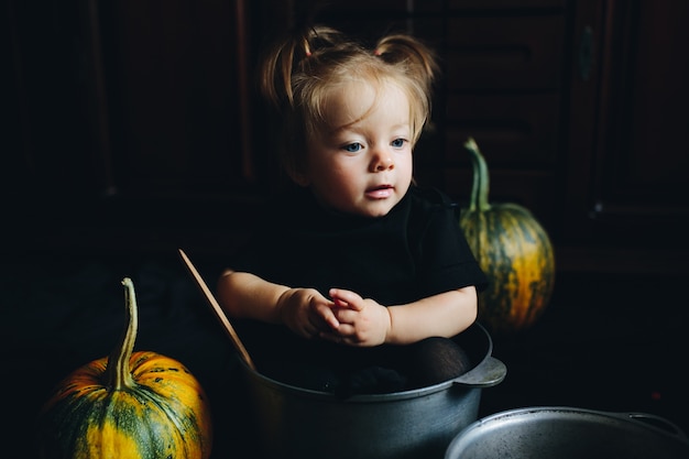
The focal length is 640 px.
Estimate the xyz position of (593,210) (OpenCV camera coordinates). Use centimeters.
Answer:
(54, -4, 141)

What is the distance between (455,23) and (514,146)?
292 mm

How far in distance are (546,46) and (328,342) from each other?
853mm

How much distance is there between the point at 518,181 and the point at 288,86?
2.44 feet

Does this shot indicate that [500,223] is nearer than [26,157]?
Yes

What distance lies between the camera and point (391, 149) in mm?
825

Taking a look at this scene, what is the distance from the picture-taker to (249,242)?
3.07ft

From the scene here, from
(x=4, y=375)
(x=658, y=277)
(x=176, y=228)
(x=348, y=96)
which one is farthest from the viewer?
(x=176, y=228)

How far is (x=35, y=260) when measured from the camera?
175 cm

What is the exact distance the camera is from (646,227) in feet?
4.51

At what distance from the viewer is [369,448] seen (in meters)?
0.73

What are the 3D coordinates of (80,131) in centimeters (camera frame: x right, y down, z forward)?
(-67, -25, 164)

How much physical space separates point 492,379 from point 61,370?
765 mm

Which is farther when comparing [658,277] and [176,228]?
[176,228]

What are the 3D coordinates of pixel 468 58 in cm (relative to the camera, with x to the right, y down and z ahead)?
(26, -36, 138)

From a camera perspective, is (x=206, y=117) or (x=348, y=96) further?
(x=206, y=117)

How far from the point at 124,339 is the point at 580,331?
90 centimetres

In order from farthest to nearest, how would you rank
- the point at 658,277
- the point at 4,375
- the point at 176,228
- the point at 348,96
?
the point at 176,228 > the point at 658,277 > the point at 4,375 > the point at 348,96

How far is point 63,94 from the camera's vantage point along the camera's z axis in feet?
5.33

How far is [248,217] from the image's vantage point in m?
1.59

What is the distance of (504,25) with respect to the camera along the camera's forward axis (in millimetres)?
1340

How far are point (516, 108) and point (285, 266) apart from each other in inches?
28.6

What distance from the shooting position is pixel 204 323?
130cm
